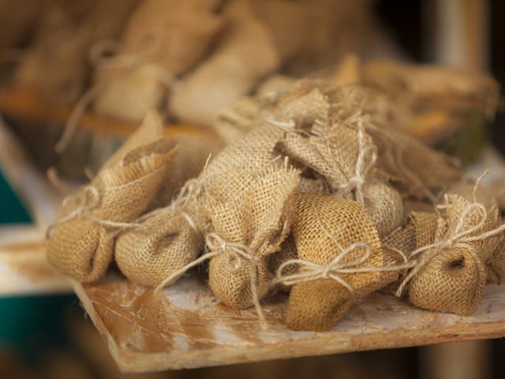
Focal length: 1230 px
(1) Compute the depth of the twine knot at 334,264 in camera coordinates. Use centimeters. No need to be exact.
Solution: 75 cm.
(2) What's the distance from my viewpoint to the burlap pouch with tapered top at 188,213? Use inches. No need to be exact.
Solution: 32 in.
